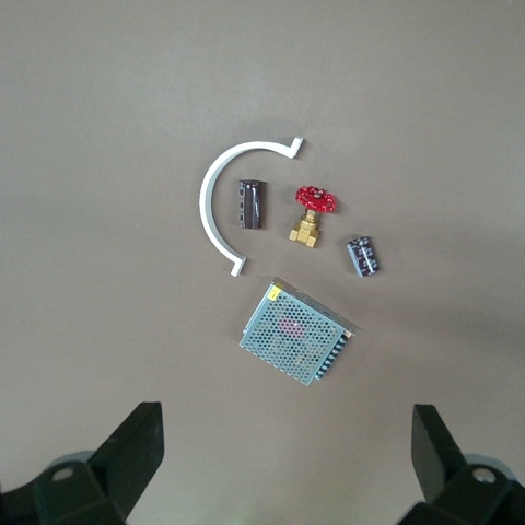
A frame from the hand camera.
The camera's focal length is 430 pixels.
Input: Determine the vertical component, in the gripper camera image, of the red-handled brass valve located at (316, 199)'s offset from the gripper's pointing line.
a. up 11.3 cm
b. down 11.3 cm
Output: a
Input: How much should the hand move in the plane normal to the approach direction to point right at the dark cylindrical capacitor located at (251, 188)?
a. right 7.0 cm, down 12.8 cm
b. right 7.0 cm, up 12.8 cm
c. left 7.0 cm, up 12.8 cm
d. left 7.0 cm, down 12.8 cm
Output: c
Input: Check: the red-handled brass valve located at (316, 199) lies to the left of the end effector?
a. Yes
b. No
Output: b
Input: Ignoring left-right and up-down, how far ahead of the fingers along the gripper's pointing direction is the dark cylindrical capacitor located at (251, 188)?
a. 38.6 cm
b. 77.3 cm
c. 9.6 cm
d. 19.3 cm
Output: a
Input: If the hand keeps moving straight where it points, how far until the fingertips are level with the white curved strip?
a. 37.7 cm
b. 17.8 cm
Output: a
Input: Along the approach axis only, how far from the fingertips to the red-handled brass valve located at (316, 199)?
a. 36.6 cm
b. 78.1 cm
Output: a
